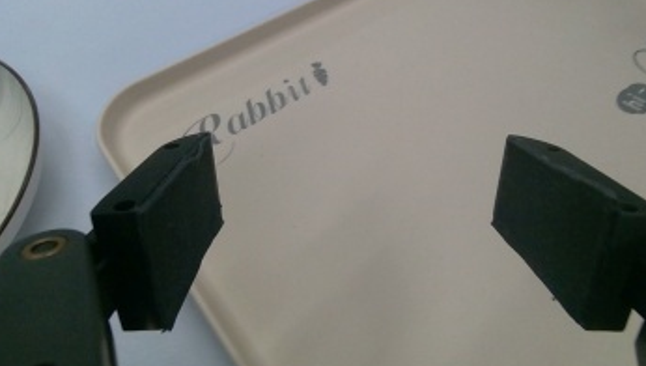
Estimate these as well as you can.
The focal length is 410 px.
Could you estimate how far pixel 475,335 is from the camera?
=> I'd say 167 mm.
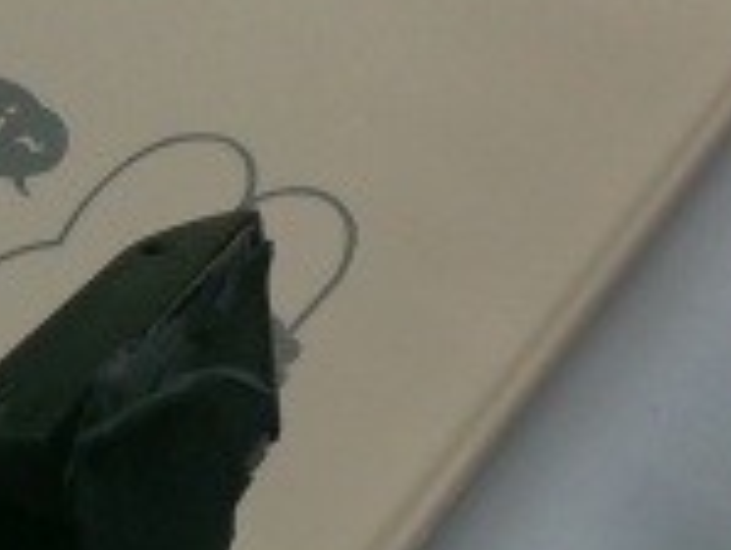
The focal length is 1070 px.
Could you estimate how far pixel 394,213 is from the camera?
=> I'd say 180 mm.
